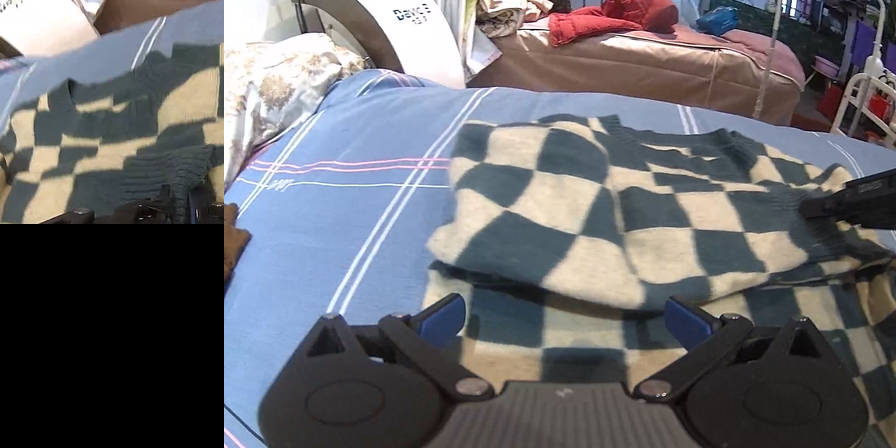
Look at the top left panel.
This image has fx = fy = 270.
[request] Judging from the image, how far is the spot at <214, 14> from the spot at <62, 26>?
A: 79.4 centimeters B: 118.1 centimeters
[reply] A
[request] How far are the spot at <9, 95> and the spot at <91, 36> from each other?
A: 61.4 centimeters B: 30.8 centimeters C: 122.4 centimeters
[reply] A
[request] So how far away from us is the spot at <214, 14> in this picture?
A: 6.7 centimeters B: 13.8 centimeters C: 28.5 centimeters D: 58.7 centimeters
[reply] C
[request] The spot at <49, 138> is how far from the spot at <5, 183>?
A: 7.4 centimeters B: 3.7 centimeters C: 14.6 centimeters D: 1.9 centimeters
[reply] A
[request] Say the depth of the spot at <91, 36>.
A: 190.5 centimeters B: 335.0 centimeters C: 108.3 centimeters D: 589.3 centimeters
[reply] C
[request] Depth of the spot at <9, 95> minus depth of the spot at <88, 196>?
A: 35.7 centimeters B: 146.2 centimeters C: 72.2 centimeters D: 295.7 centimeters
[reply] A
